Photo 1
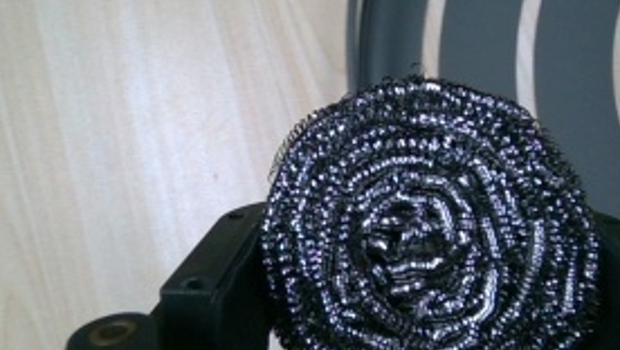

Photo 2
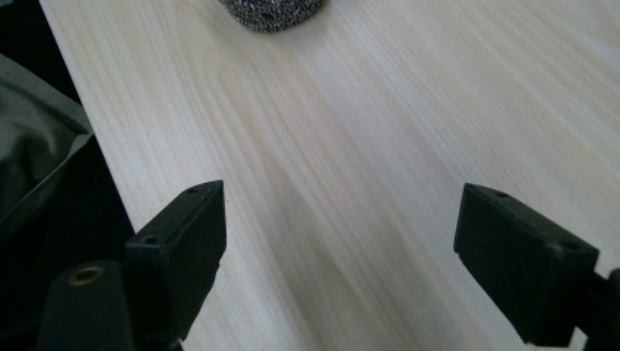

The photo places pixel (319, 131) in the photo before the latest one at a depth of 0.070 meters.
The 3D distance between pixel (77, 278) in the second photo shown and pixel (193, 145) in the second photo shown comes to 0.100 meters.
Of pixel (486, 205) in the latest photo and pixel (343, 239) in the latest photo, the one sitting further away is pixel (343, 239) in the latest photo.
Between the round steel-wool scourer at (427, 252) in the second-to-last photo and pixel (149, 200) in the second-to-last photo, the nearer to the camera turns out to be the round steel-wool scourer at (427, 252) in the second-to-last photo.
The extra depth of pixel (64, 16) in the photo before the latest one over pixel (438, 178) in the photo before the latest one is 0.182 meters.
